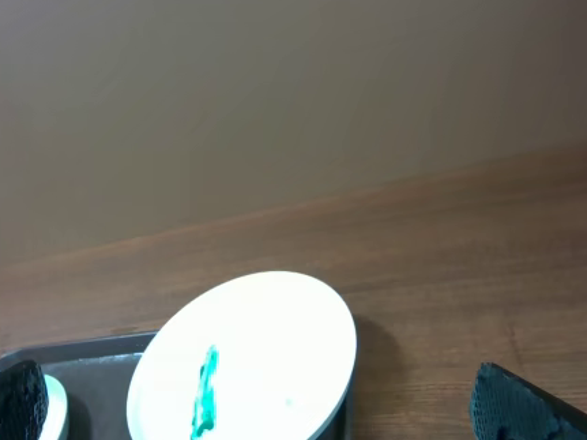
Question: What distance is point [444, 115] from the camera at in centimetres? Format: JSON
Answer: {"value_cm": 55.6}

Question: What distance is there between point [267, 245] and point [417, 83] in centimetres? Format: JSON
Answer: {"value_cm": 26.6}

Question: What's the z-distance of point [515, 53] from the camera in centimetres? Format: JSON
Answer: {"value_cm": 51.7}

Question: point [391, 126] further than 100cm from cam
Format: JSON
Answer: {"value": false}

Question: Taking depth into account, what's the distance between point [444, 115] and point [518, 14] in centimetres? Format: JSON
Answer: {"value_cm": 12.7}

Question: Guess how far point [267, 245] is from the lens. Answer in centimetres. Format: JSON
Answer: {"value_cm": 55.2}

